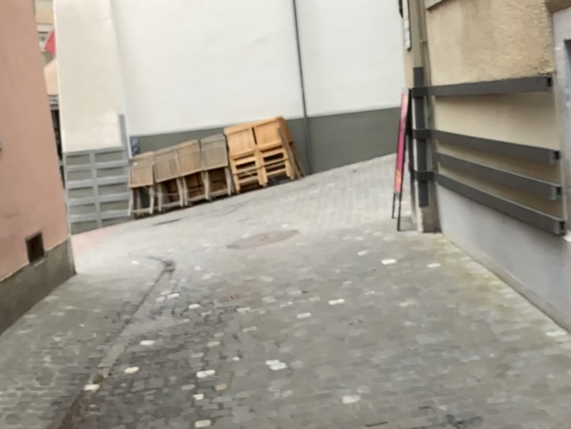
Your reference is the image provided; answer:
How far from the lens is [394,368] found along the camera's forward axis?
457 centimetres

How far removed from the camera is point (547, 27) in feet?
14.8

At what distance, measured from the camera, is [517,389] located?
401cm

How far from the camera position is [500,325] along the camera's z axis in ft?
16.4
